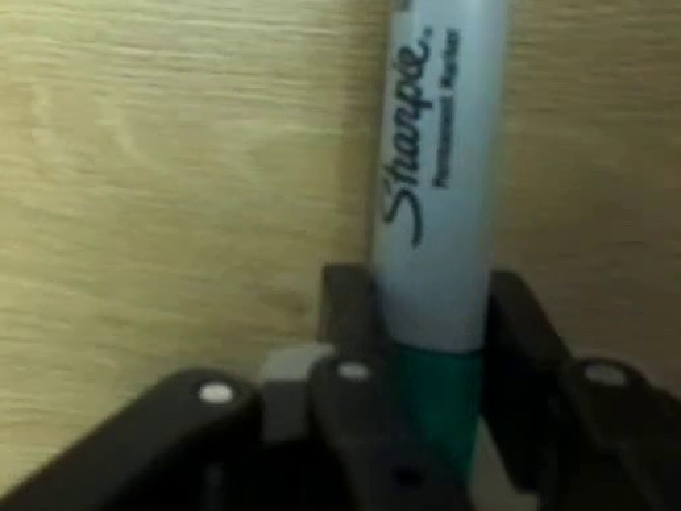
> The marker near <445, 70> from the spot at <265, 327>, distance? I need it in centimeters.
approximately 14.1cm
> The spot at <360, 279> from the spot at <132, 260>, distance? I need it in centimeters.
approximately 12.6cm
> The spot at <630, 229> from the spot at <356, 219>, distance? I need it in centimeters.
approximately 7.3cm
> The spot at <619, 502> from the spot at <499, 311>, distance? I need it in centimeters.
approximately 5.3cm
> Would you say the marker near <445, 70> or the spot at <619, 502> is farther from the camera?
the marker near <445, 70>
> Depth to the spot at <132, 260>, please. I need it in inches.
approximately 10.6in
